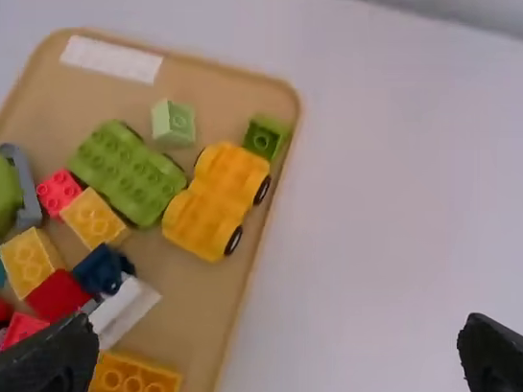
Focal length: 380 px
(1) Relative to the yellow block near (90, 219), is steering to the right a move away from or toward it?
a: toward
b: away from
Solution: b
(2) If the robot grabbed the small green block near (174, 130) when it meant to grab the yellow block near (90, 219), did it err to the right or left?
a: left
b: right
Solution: b
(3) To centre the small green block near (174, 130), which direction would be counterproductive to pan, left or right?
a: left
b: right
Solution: b
